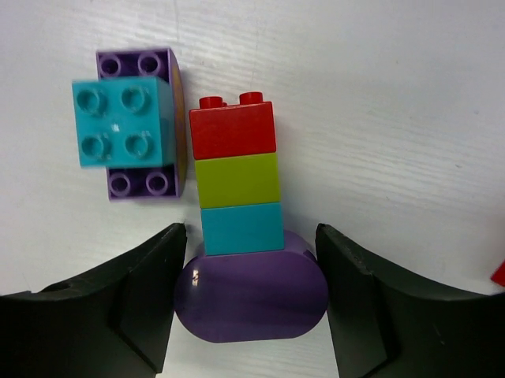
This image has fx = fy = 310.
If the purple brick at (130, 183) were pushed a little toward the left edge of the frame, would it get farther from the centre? yes
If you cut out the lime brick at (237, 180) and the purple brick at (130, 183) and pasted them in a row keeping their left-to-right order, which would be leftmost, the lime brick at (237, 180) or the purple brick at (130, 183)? the purple brick
